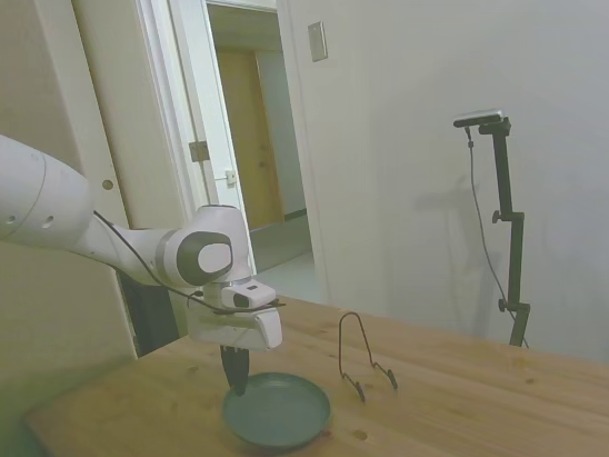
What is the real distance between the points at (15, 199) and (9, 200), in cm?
0.5
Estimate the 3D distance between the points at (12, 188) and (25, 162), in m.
0.031
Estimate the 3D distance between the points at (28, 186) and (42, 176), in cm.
2.0
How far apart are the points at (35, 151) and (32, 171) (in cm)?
3.2
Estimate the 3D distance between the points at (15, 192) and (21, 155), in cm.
4.2
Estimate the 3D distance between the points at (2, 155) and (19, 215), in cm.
6.1
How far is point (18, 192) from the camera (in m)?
0.444
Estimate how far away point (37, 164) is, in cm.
46.4
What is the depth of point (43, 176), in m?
0.466
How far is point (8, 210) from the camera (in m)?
0.443
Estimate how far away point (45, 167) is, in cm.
47.1
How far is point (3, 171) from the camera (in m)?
0.433
